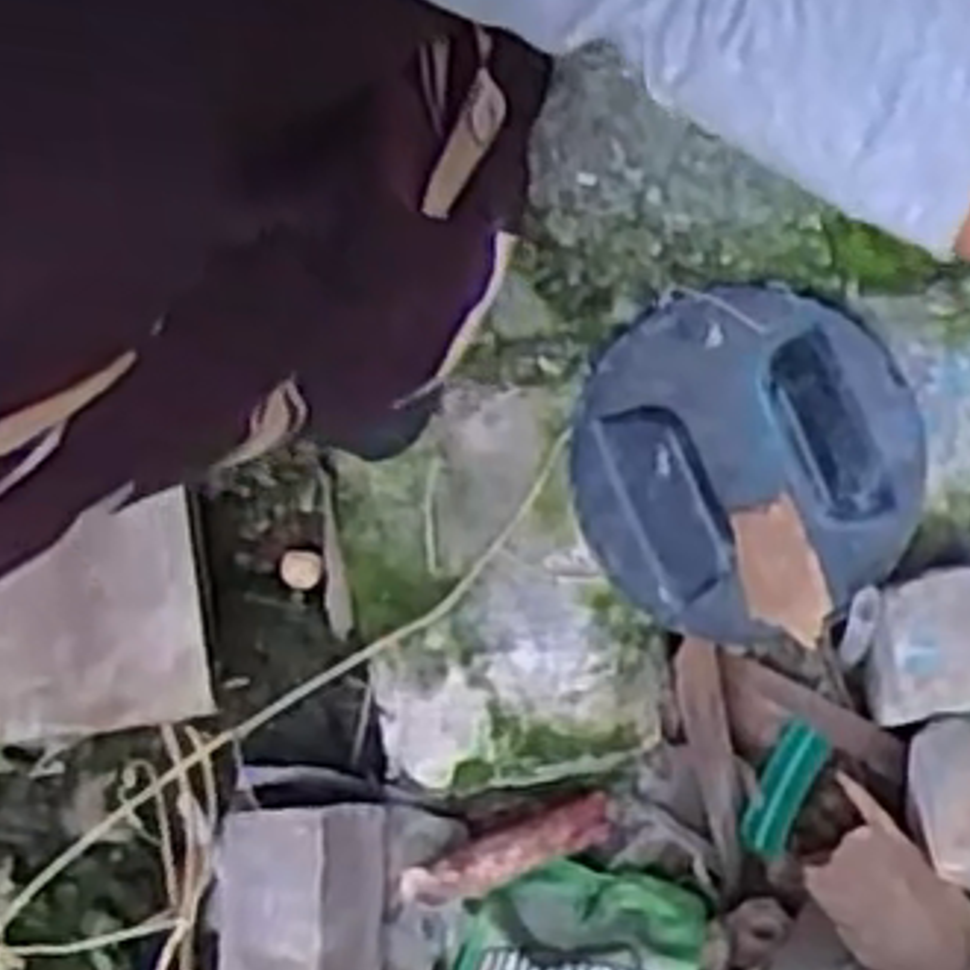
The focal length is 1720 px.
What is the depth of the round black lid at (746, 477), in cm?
69.0
